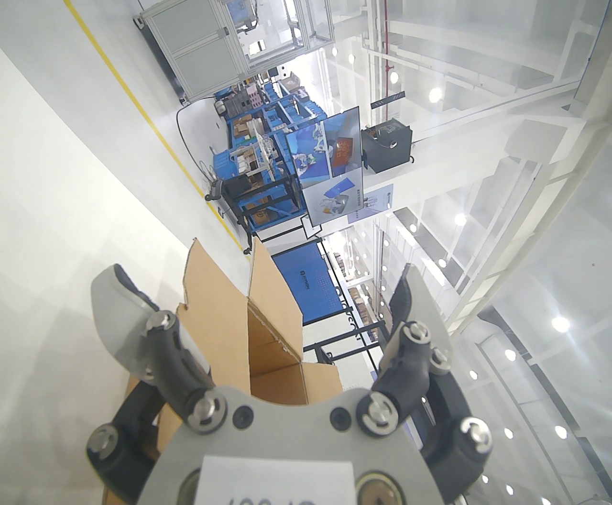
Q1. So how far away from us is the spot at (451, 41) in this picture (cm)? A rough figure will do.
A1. It's 330 cm away.

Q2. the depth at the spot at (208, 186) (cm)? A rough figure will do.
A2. Looks like 266 cm.

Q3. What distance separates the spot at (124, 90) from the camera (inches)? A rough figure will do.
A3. The camera is 63 in from the spot at (124, 90).

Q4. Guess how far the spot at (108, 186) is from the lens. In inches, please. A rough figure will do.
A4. Estimated at 13 in.

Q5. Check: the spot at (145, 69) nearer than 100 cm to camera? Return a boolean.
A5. False

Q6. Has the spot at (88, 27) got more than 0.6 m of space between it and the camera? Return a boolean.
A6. True

